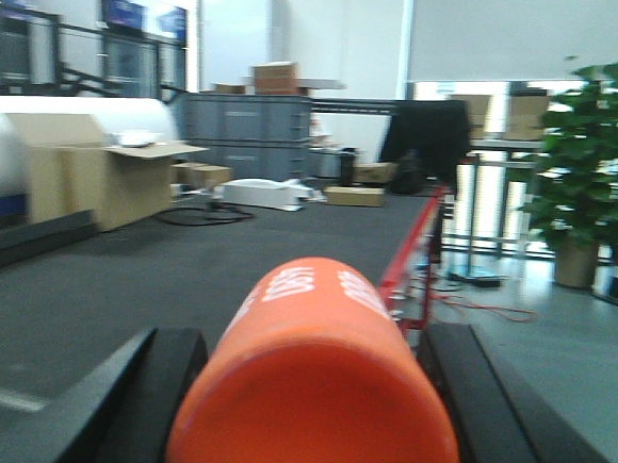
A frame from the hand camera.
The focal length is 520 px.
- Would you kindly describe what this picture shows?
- A shiny orange object with white markings is held between dark gripper fingers in a room with a dark table, cardboard boxes, a grey crate and a potted plant.
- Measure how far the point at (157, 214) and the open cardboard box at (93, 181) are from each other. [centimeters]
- 34 centimetres
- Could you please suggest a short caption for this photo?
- Orange object held above a workshop floor
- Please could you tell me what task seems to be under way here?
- Holding or carrying an object with a gripper
